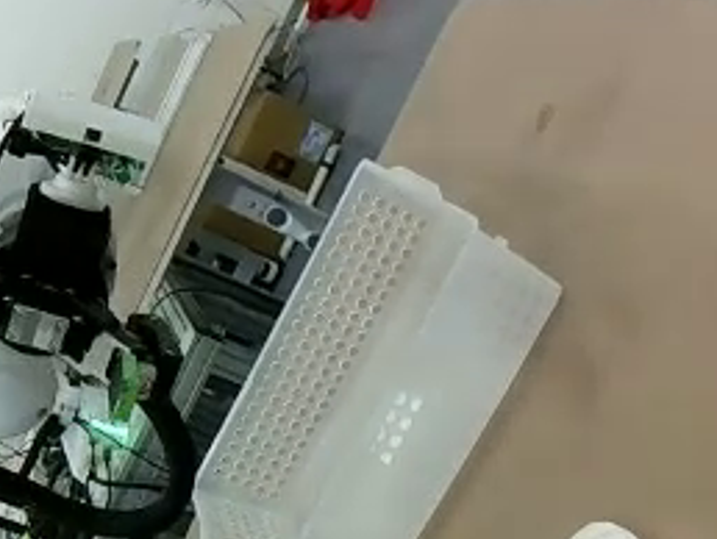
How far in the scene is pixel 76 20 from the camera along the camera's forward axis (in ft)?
14.30

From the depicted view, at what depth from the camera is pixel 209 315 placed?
192.2cm

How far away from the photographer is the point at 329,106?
13.555 ft

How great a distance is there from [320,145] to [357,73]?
1.527 feet

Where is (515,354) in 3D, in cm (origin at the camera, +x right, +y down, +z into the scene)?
(9.1, 4.7, 57.1)

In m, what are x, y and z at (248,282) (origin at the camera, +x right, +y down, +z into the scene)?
(-0.233, 0.026, 2.144)

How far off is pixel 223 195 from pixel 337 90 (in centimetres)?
244.7

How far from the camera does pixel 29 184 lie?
21.24 inches

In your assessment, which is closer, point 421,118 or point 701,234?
point 701,234

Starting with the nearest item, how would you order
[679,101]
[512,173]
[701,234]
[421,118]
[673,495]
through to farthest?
[673,495]
[701,234]
[679,101]
[512,173]
[421,118]

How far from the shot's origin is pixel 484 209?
69.7cm

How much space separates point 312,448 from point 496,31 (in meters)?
0.36

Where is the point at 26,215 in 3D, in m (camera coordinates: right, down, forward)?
(-0.179, -0.032, 0.527)

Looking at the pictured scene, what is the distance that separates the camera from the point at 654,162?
21.45 inches

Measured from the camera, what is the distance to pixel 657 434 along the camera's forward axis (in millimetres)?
455

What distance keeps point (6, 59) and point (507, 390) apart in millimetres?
4207

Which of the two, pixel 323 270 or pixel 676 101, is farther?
pixel 323 270

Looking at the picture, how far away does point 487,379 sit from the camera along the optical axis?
57.0 centimetres

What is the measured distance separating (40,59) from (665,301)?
4.28 m

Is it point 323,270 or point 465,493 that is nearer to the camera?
point 465,493

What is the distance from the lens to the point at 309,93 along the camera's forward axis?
4.42 metres

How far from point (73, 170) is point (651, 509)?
0.35 meters

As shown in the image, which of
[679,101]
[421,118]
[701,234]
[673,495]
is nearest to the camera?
[673,495]
